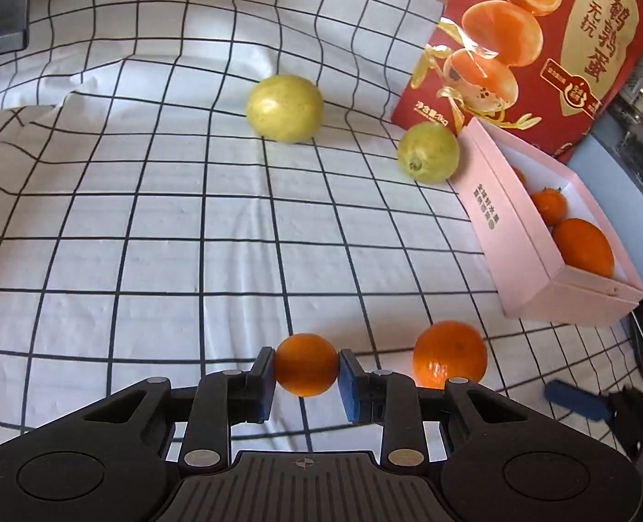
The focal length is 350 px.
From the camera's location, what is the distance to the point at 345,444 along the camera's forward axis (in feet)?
0.499

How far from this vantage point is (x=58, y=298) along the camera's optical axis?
147 mm

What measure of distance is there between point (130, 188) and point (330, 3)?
0.928 ft

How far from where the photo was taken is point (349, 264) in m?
0.225

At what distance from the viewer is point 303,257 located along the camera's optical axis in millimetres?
216

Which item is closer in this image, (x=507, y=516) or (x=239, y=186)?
(x=507, y=516)

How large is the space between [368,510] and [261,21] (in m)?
0.356

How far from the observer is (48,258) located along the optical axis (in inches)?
6.20

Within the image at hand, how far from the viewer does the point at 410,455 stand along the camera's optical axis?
6.1cm

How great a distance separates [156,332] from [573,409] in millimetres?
271

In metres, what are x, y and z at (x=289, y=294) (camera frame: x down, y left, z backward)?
(0.019, 0.018, -0.196)

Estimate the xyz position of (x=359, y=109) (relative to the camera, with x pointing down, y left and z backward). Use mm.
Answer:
(-165, -42, -351)

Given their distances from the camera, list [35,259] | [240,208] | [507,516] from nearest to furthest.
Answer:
[507,516] → [35,259] → [240,208]

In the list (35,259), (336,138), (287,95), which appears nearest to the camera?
(35,259)

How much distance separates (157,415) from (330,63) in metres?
0.344

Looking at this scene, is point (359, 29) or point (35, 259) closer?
point (35, 259)

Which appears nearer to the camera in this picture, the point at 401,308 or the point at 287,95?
the point at 401,308

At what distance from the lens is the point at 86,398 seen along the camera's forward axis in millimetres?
125

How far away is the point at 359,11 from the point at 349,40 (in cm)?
3.9

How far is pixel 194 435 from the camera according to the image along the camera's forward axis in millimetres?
65

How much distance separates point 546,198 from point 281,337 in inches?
12.91

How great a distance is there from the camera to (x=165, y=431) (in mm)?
76

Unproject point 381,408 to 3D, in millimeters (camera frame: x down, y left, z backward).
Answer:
(45, -19, -100)
